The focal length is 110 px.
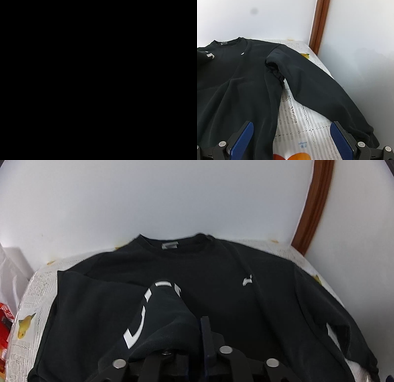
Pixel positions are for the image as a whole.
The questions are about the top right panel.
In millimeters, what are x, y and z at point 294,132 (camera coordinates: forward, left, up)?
(192, 2, -103)

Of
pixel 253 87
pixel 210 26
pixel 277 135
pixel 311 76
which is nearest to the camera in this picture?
pixel 277 135

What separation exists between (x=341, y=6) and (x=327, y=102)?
0.428m

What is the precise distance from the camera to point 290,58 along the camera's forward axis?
0.342 metres

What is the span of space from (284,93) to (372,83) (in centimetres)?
27.9

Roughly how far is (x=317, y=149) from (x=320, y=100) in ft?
0.381

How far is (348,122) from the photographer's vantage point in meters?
0.206

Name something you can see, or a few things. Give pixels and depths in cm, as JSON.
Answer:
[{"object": "white printed tablecloth", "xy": [303, 127], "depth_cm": 20.3}, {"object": "black sweatshirt", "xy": [223, 92], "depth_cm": 20.5}]

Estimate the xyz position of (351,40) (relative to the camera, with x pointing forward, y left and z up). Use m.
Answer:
(0.359, -0.218, 0.159)

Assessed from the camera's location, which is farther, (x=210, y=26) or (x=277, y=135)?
(x=210, y=26)

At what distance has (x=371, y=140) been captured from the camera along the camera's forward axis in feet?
0.588

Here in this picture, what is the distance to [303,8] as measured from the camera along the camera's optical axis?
0.488m

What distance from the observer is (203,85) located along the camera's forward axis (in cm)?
22.1

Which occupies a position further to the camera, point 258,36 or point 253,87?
point 258,36

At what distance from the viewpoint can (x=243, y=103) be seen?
0.660ft

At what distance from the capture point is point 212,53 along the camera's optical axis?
36.2 centimetres

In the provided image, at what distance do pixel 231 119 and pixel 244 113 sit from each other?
3.0 centimetres

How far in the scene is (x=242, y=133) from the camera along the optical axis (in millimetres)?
76
